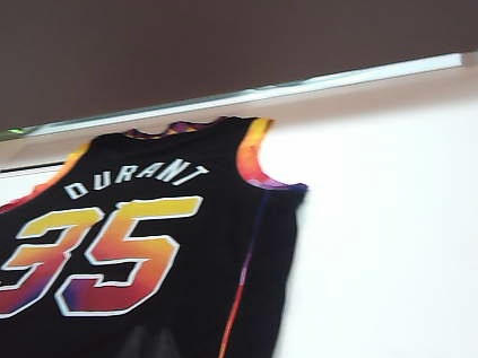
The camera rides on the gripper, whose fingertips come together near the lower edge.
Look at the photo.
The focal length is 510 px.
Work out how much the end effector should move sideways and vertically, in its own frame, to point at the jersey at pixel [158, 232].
Left by 0.044 m; down by 0.260 m.
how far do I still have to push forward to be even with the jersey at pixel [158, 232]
~0.337 m.
